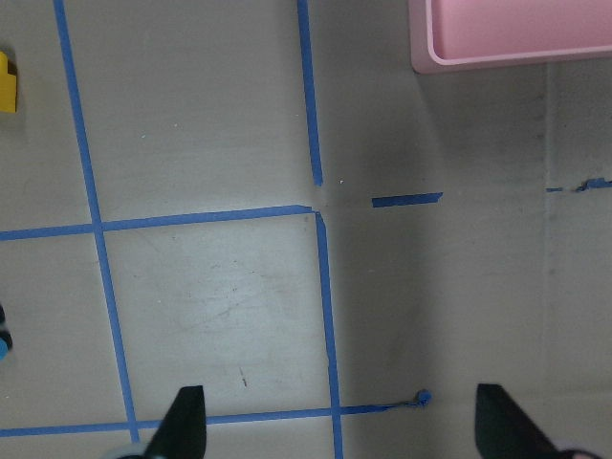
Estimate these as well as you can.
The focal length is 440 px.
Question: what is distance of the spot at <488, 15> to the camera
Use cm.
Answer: 42.5 cm

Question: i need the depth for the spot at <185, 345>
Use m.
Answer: 0.500 m

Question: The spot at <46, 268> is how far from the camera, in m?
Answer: 0.484 m

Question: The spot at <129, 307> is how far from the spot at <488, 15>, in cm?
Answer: 47.8 cm

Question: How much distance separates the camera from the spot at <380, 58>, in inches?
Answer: 17.2 in

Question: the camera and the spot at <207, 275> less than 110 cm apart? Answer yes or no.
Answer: yes

